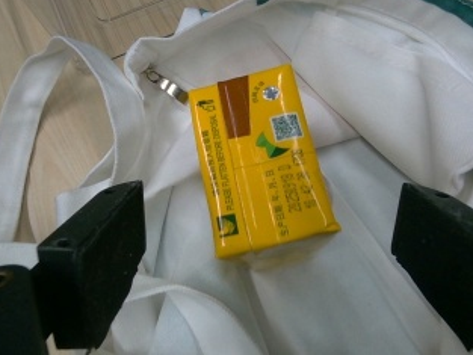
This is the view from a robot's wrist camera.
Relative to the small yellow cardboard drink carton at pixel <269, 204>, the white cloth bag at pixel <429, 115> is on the right in the image.
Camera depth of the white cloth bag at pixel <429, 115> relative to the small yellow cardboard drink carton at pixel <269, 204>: farther.
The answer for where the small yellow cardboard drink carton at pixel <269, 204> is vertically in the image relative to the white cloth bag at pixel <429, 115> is down.
